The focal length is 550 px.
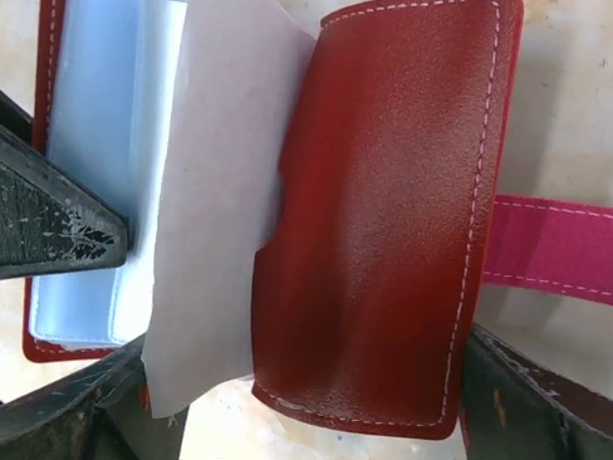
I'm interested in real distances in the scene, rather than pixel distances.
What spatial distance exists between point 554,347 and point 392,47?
8.7 centimetres

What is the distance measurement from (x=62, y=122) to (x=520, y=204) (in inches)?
4.50

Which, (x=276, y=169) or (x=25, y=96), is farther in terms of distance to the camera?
(x=25, y=96)

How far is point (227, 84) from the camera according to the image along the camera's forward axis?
0.395 feet

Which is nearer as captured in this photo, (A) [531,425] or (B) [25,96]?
(A) [531,425]

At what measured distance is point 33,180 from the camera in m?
0.126

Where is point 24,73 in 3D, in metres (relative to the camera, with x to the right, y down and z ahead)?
(-0.116, -0.064, 0.232)

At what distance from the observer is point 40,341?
0.157 meters

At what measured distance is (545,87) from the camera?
0.460 feet

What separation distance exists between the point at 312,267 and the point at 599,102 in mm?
83

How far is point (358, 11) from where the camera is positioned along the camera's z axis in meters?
0.130

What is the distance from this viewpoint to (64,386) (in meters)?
0.097

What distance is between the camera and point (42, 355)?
0.534 feet

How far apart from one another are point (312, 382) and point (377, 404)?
1.7 cm

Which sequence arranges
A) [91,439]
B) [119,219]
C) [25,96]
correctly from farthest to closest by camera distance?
1. [25,96]
2. [119,219]
3. [91,439]

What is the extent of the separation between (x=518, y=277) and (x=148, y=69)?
0.105m

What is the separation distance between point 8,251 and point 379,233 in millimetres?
87

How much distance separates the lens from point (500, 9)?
4.54 inches

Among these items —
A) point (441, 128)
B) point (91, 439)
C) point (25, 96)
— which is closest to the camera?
point (91, 439)

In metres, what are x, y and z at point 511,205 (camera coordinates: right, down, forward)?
(0.049, -0.006, 0.128)

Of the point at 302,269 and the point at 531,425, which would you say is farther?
the point at 302,269

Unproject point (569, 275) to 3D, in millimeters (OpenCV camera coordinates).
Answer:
(62, 11, 123)

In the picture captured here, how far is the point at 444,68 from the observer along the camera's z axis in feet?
0.392
